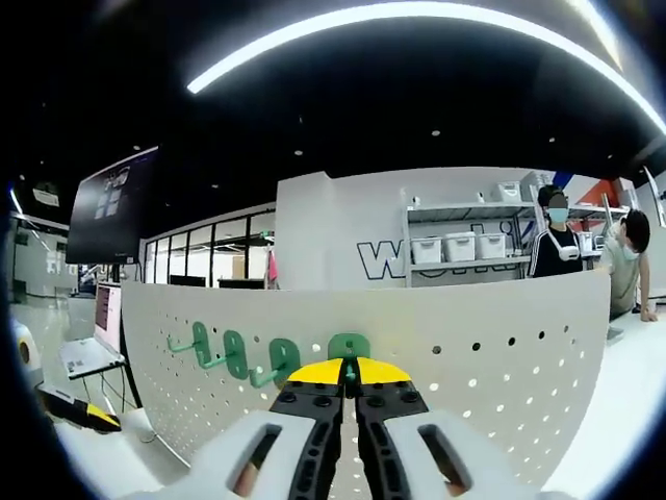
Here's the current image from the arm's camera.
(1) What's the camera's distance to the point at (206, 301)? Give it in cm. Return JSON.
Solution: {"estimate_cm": 17.2}
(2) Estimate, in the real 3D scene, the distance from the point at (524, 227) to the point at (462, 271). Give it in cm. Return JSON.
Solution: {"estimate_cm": 110.3}
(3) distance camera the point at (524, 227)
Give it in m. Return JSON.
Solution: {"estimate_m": 2.083}
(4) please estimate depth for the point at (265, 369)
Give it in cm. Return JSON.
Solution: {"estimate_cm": 14.8}
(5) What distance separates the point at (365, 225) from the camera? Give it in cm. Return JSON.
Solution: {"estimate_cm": 266.9}
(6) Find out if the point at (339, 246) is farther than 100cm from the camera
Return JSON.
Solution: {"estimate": true}
